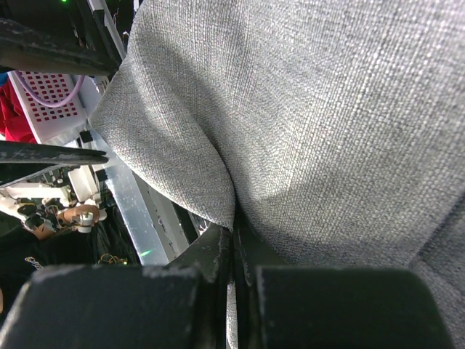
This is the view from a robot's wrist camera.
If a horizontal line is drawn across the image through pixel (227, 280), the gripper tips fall above it.
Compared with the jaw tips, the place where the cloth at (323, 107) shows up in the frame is higher.
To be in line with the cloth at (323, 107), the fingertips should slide 1.0 inches right.
